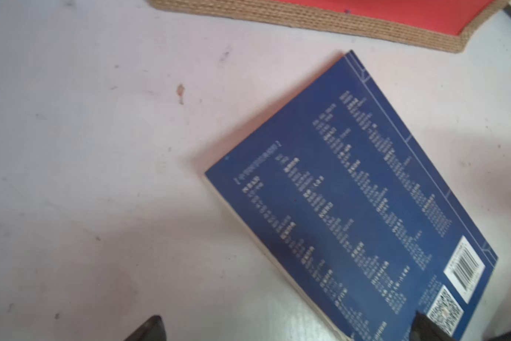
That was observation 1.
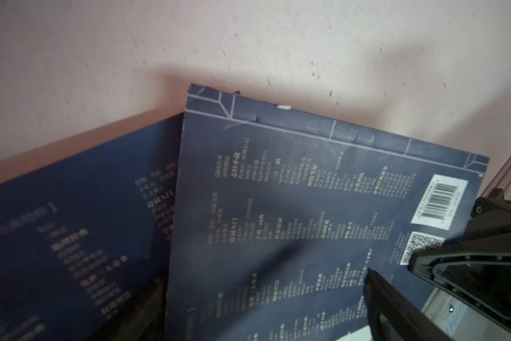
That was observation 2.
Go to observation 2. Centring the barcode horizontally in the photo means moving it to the left.
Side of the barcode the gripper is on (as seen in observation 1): left
